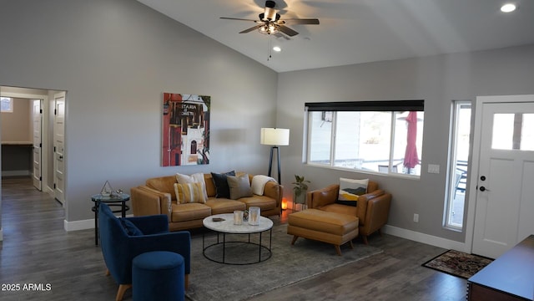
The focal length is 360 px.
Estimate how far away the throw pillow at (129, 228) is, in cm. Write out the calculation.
Edges: (120, 218), (137, 235)
Real size: about 23.5 cm
Size in pixels = sqrt((137 - 120)^2 + (235 - 218)^2) = 24 px
Depth = focal length * real size / size in pixels = 360 * 23.5 / 24 = 352.5 cm
